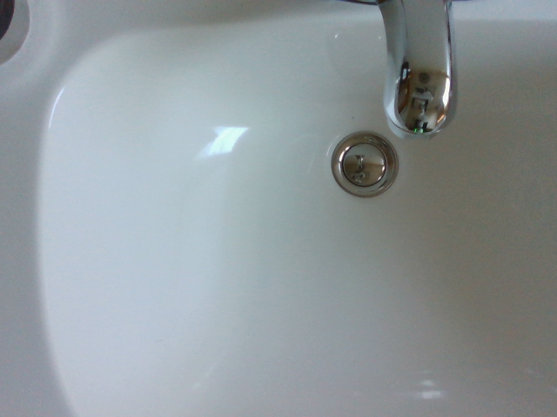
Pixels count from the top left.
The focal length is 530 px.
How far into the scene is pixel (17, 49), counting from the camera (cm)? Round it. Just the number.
31
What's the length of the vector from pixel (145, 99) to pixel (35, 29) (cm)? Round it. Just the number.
7
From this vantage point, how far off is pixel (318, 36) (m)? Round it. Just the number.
0.31
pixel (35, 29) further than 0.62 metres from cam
no
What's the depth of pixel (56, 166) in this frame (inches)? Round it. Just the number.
12
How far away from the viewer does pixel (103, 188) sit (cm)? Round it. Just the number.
31
